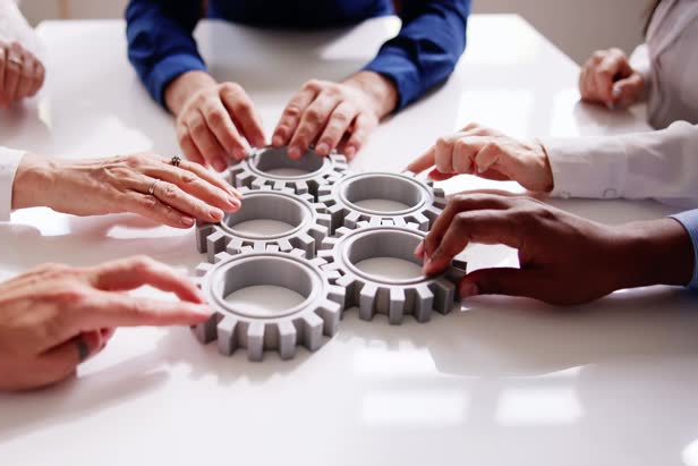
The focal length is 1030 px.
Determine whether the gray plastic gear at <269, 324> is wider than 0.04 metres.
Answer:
yes
